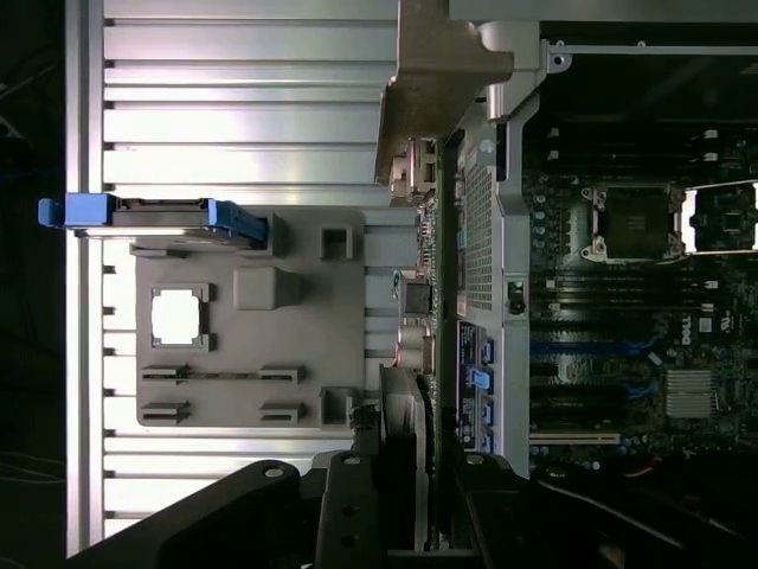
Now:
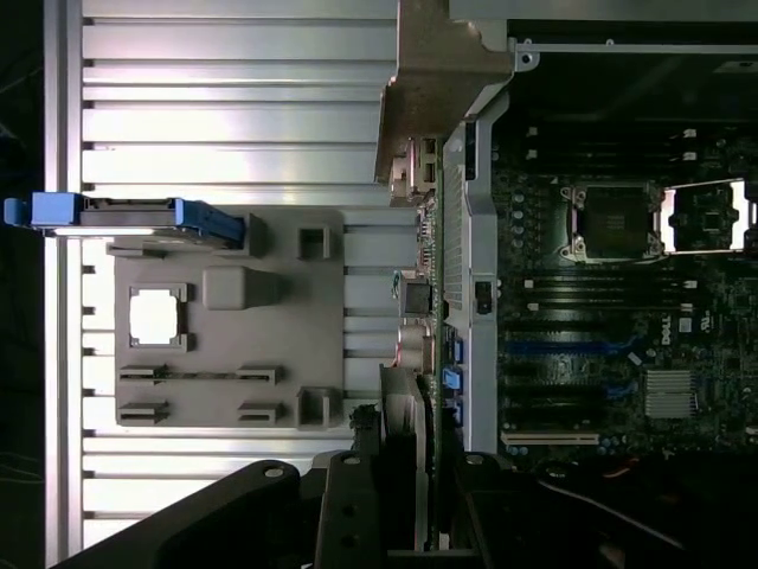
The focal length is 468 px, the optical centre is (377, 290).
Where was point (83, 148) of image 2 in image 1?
[104, 149]
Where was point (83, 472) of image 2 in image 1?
[104, 472]
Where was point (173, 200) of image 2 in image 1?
[205, 201]
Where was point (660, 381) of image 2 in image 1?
[680, 380]
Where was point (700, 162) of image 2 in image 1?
[720, 163]
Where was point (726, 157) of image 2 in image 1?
[746, 157]
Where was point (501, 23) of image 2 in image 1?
[533, 24]
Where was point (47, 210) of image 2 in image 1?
[80, 210]
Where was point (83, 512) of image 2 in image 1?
[104, 512]
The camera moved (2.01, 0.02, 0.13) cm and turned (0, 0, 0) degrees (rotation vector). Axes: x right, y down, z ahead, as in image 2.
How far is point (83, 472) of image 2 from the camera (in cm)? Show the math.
Match in image 1: (104, 472)
Lens distortion: small
Without the rotation = (104, 472) rotated by (0, 0, 0) degrees = (104, 472)
Shift in x = 104 − 83 = 21 px
Pixels from centre = 104 − 377 = -273 px
Depth = (focal length × move right − pixels from centre × move ahead) / shift = (468 × 2.01 − (-273) × 0.13) / 21 = (940.68 − (-35.49)) / 21 = 976.17 / 21 = 46.5 cm
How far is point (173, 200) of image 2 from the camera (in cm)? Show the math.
Match in image 1: (205, 201)
Lens distortion: small
Without the rotation = (205, 201) rotated by (0, 0, 0) degrees = (205, 201)
Shift in x = 205 − 173 = 32 px
Pixels from centre = 205 − 377 = -172 px
Depth = (focal length × move right − pixels from centre × move ahead) / shift = (468 × 2.01 − (-172) × 0.13) / 32 = (940.68 − (-22.36)) / 32 = 963.04 / 32 = 30.1 cm
